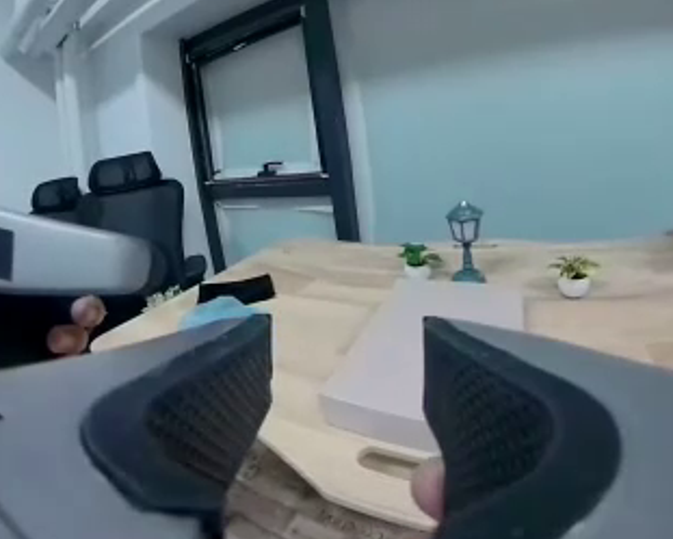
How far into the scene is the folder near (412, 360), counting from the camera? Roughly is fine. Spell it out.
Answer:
Forty-five centimetres
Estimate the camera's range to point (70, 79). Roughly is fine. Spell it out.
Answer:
One hundred forty-three centimetres
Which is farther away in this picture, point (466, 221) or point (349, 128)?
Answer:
Point (349, 128)
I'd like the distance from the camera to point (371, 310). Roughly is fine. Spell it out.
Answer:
Sixty-nine centimetres
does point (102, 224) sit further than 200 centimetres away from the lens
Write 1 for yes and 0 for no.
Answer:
0
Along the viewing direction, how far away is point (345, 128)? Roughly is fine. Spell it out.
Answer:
One hundred twenty-six centimetres
